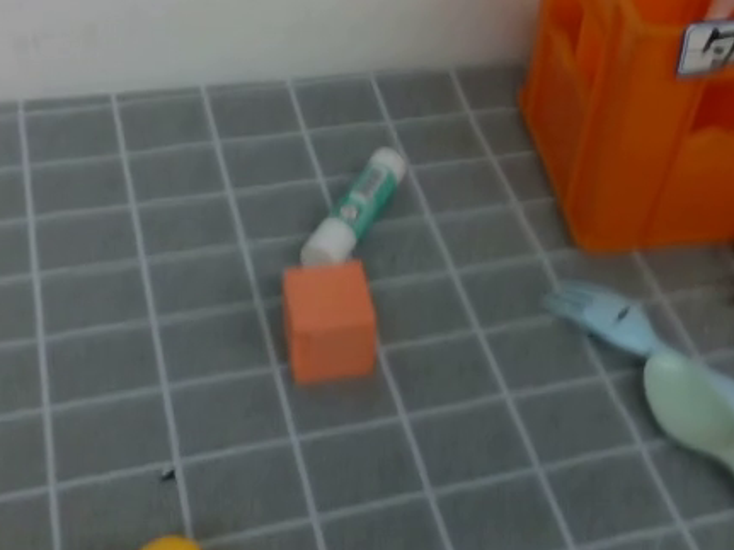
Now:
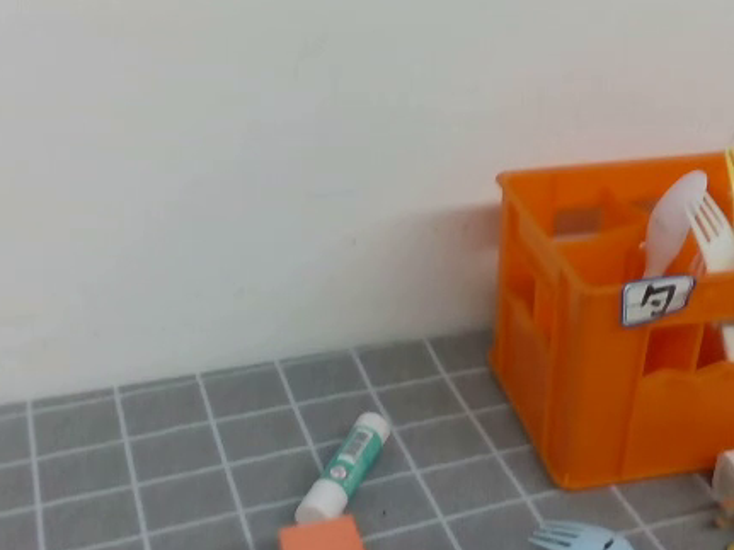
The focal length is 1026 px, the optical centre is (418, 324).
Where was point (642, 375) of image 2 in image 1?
[689, 132]
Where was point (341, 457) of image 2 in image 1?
[352, 195]
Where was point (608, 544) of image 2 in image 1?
[623, 312]
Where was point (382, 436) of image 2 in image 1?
[397, 175]
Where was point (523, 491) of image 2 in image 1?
[541, 247]
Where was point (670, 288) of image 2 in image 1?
out of view
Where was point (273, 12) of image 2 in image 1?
out of view
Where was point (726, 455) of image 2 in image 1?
out of view
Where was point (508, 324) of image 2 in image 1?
[545, 61]
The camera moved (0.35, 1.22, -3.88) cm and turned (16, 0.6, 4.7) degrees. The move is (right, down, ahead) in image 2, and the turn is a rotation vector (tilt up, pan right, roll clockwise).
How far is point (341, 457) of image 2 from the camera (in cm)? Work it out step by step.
Same point in image 1: (352, 195)
Lens distortion: small
Corrected for the turn = (352, 195) rotated by (-16, -0.6, -4.7) degrees = (342, 490)
Shift in y = 490 - 457 = 33 px
Pixels from centre = 490 - 324 = 166 px
Depth = (focal length · move down - pixels from centre · move ahead) / shift = (1026 · 1.22 - 166 · (-3.88)) / 33 = (1251.72 - (-644.08)) / 33 = 1895.8 / 33 = 57.4 cm
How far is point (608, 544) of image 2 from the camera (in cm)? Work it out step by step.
Same point in image 1: (623, 312)
Lens distortion: small
Corrected for the turn = (623, 312) rotated by (-16, -0.6, -4.7) degrees = (629, 587)
Shift in y = 587 - 544 = 43 px
Pixels from centre = 587 - 324 = 263 px
Depth = (focal length · move down - pixels from centre · move ahead) / shift = (1026 · 1.22 - 263 · (-3.88)) / 43 = (1251.72 - (-1020.44)) / 43 = 2272.16 / 43 = 52.8 cm
